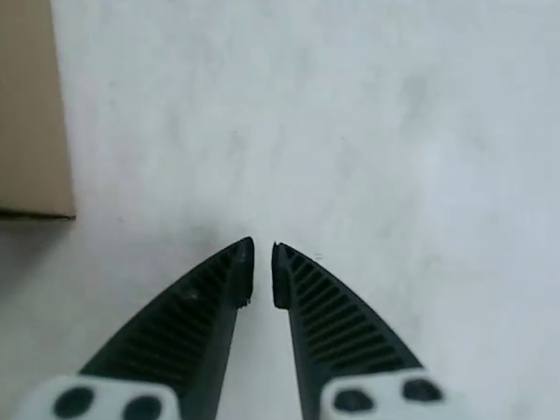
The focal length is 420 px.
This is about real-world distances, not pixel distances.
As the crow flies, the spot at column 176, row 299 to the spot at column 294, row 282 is 0.032 meters.
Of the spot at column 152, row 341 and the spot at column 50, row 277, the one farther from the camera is the spot at column 50, row 277.
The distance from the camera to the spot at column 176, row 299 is 0.107 meters.
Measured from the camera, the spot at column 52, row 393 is 0.076 meters away.
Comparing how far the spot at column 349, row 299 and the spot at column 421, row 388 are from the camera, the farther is the spot at column 349, row 299.
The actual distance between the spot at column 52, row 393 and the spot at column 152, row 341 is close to 0.022 meters.
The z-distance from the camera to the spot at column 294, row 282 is 0.117 meters.
